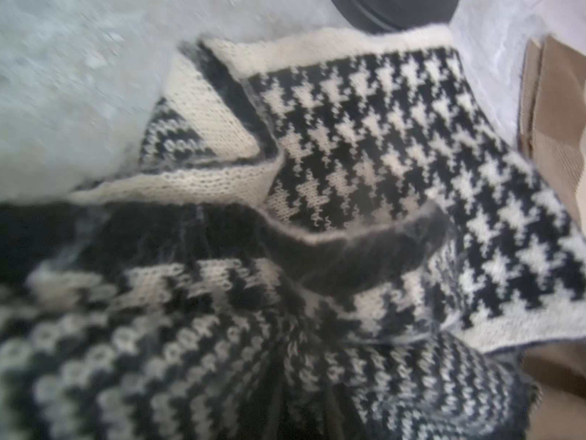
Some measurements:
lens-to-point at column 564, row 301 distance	12 cm
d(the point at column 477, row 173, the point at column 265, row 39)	15 cm
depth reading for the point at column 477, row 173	15 cm
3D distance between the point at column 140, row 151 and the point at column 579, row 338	23 cm
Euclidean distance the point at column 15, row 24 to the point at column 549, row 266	29 cm
